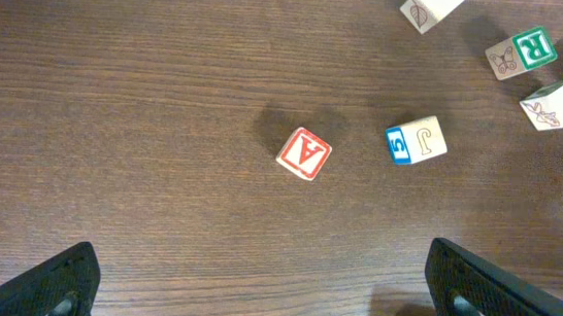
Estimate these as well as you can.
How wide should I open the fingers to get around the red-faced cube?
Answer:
0.031 m, roughly.
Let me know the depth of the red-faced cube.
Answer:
0.250 m, roughly.
